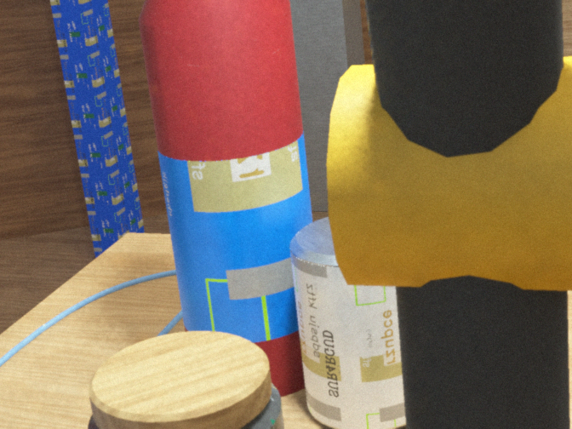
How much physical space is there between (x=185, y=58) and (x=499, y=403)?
0.894 ft

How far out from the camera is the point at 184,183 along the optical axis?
0.62 meters

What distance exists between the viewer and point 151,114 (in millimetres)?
2909

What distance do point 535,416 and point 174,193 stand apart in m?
0.28

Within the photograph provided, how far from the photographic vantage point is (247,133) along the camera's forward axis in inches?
23.92

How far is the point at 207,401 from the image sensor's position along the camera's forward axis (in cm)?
42.0

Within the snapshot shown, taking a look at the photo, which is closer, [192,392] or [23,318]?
[192,392]

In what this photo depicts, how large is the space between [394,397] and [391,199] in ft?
0.79

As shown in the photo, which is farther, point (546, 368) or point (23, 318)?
point (23, 318)

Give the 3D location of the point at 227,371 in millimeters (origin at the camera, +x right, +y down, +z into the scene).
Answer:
(-24, 64, 441)

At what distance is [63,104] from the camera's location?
9.376 ft

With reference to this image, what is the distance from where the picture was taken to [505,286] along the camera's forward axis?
0.40 metres

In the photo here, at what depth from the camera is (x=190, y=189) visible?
2.047ft

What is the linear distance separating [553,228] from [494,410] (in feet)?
0.28

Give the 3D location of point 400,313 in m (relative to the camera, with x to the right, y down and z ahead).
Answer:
(0.046, 0.040, 0.439)

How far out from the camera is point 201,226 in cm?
62.9

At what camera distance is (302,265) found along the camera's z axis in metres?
0.59

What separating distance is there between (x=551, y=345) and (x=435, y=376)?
46mm

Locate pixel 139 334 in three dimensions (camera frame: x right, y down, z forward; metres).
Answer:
(-0.104, 0.086, 0.769)

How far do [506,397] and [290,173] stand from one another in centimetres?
24.7
